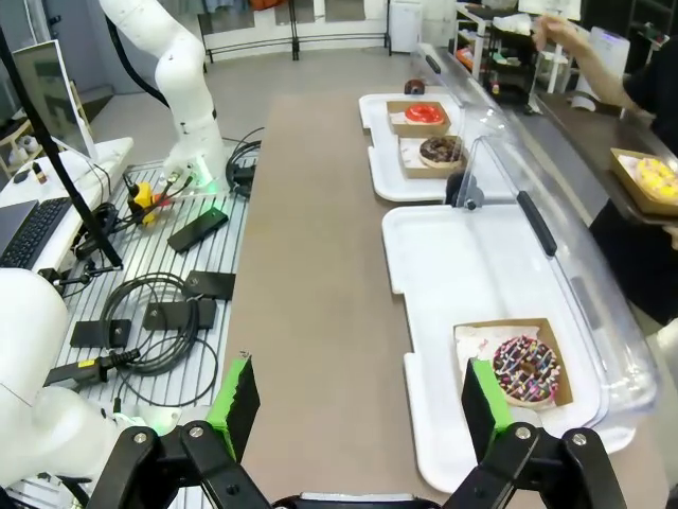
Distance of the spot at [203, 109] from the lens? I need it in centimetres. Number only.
86.1
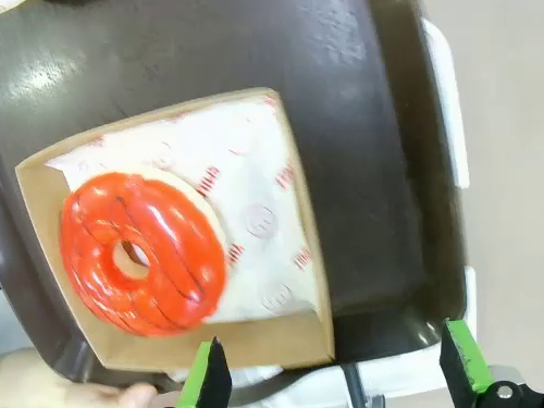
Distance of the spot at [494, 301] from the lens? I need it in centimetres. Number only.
43.4
